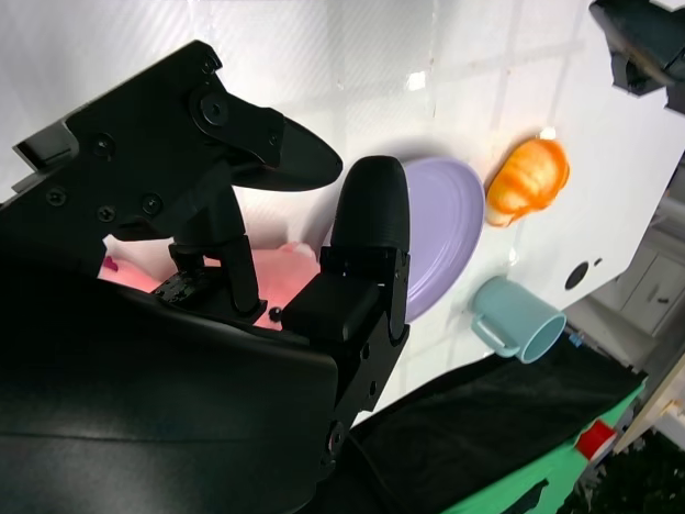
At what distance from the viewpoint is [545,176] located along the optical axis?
43.2cm

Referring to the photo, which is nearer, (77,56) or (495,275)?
(77,56)

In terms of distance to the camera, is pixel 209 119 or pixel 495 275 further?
pixel 495 275

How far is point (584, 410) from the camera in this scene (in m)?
0.992

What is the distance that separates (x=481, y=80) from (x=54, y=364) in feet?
1.321

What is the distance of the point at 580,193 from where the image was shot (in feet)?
1.930

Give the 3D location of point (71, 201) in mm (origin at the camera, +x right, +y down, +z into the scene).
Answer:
(-41, -8, 66)

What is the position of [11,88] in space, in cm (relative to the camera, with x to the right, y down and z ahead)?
(-16.2, -8.2, 21.2)

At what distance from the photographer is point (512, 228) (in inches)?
21.02

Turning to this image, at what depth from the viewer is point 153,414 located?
0.190ft

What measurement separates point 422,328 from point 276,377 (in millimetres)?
481

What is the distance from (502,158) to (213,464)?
45.4 cm

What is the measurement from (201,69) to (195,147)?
15mm

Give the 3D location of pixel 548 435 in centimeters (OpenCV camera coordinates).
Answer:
(45.6, 39.5, 94.1)

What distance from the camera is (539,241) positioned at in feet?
1.941

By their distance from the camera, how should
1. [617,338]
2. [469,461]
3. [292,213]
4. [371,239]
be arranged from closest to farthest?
[371,239] < [292,213] < [469,461] < [617,338]

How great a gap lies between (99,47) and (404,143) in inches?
9.08

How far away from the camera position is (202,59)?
0.271 feet

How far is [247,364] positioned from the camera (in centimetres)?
7.0

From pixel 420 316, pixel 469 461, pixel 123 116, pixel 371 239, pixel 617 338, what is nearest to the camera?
pixel 123 116

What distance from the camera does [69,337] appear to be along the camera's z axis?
0.055 metres

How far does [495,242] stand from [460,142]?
0.559 feet

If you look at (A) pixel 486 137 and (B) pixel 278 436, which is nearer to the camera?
(B) pixel 278 436
